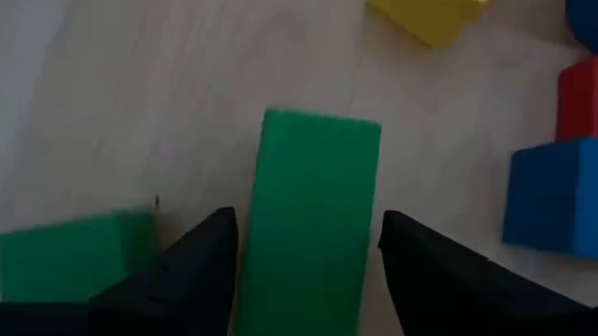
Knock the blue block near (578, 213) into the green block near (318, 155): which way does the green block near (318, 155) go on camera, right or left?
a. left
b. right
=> a
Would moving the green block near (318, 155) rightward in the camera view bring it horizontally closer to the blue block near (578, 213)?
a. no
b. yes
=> b
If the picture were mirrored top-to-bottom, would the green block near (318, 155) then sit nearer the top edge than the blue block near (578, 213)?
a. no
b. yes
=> a
